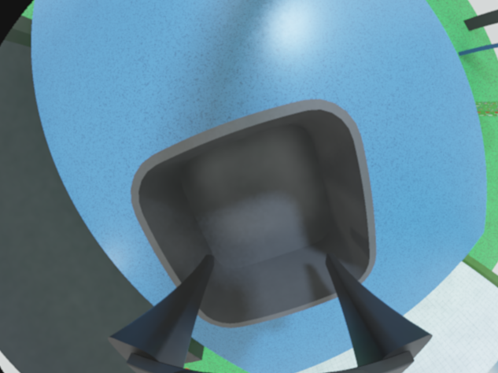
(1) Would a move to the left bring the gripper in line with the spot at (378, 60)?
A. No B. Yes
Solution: A.
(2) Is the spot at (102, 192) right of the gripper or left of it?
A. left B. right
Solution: A.
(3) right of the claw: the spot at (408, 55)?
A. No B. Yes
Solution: B.
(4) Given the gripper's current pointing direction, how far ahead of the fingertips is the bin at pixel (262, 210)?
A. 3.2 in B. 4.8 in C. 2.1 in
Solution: C.
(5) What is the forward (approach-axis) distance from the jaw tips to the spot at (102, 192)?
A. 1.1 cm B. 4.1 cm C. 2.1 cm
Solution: B.
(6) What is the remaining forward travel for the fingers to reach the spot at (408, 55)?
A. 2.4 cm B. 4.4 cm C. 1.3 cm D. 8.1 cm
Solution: D.
